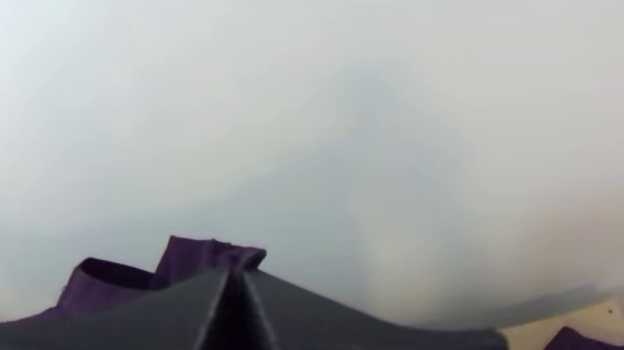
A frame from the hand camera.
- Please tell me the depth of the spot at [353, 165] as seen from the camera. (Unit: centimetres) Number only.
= 41.5
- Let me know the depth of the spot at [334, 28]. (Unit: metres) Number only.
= 0.334
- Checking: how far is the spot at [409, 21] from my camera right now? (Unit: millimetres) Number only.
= 328
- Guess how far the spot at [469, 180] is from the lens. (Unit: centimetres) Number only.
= 42.2
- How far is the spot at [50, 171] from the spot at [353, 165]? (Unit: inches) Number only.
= 15.5
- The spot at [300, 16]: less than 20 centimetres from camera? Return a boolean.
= False
